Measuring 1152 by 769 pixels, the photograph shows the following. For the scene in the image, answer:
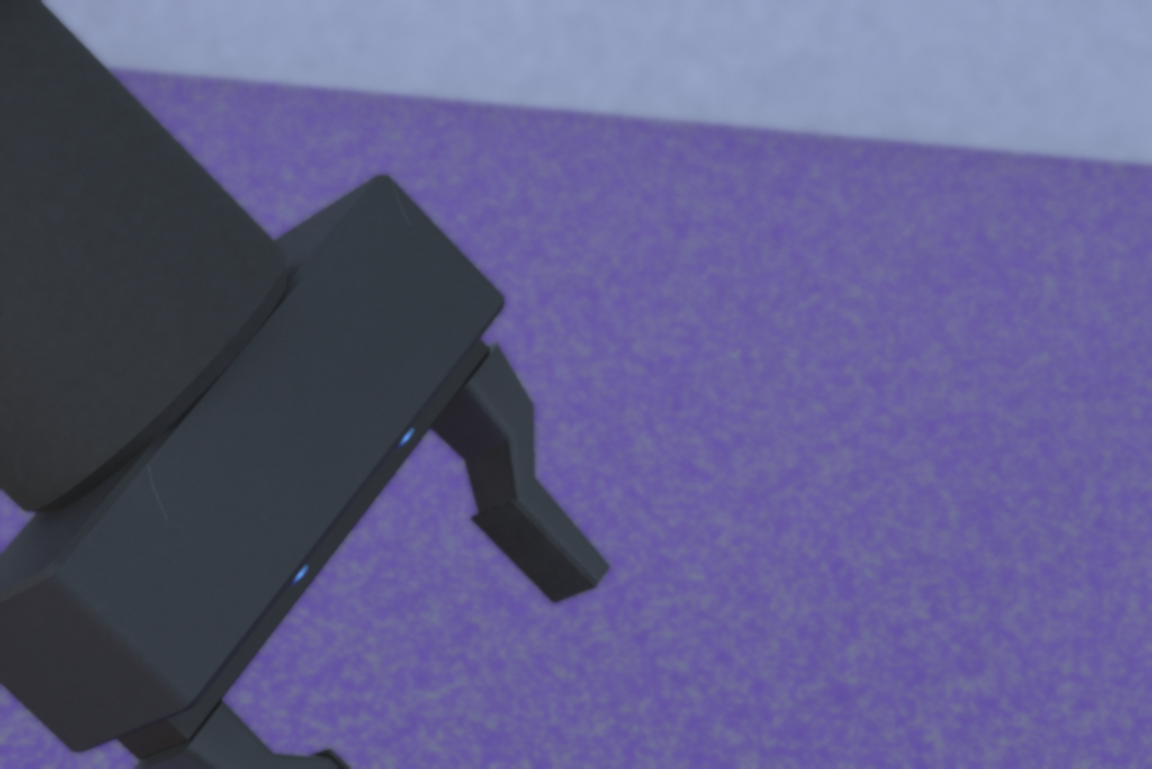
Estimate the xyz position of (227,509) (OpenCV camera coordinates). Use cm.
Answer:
(-5.7, 2.0, 50.7)

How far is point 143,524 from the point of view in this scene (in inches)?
19.58

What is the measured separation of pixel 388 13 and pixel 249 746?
2558 mm

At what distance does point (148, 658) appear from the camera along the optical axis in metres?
0.492

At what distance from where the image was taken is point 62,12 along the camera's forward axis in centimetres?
302.3

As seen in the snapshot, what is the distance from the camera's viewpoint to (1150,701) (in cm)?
229.0

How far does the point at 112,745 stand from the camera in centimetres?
210.0

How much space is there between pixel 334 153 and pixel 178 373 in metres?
2.455

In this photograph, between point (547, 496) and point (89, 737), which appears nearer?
point (89, 737)

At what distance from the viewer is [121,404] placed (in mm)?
500

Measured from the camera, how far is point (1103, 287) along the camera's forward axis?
9.447ft

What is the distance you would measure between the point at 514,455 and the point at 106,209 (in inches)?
3.86

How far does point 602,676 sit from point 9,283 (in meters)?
1.761

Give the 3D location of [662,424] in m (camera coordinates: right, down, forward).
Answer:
(0.072, 0.033, 2.564)

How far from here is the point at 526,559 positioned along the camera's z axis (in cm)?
56.9

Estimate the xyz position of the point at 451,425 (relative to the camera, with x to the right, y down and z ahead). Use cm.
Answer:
(-2.3, 0.7, 56.6)

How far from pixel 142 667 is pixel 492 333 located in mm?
2176

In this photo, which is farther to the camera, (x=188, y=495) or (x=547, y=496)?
(x=547, y=496)

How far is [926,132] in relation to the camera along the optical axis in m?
3.112
